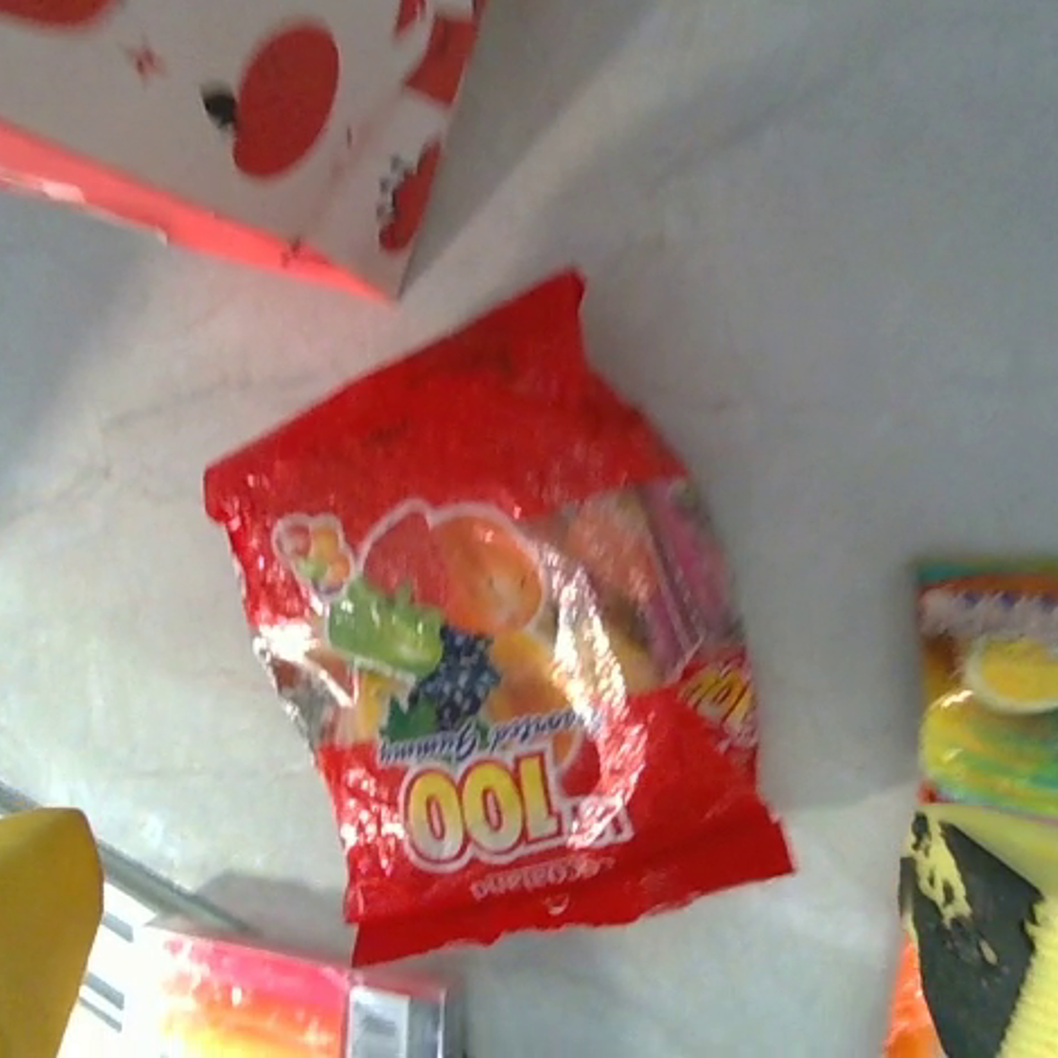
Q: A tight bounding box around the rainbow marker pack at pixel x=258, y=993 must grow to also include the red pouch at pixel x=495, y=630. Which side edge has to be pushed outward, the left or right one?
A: right
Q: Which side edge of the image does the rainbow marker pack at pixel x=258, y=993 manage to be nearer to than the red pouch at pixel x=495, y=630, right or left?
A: left
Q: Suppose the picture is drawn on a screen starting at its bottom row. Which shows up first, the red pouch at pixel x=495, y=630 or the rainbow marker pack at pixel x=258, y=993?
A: the rainbow marker pack
